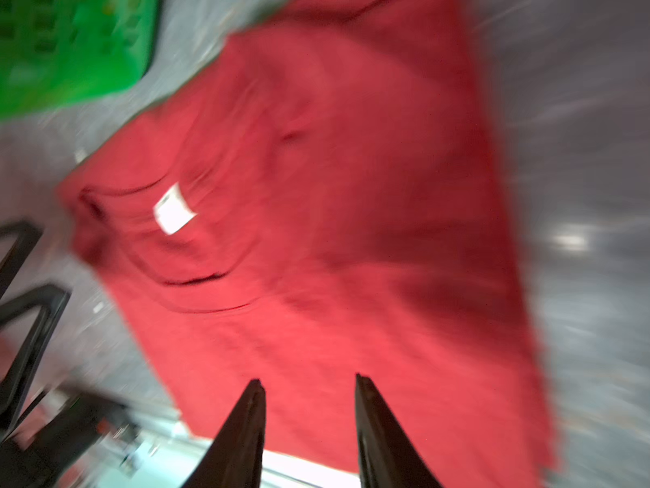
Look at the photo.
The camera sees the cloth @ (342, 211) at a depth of 0.124 m.
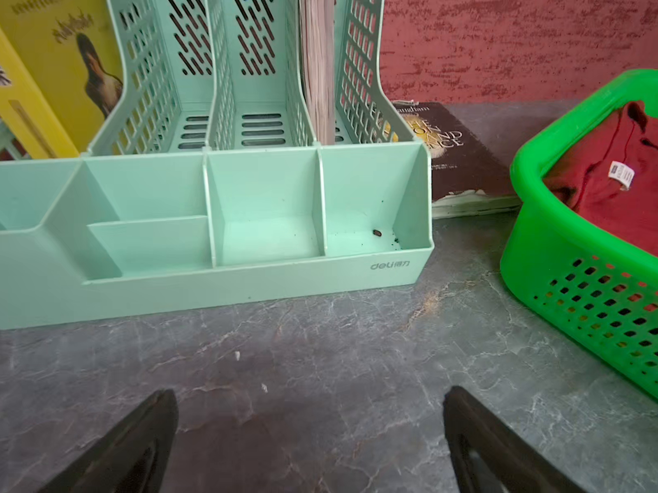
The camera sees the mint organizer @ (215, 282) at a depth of 0.192 m.
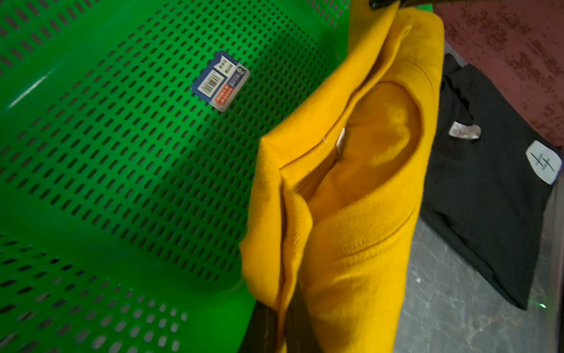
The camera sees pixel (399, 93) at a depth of 0.153 m.
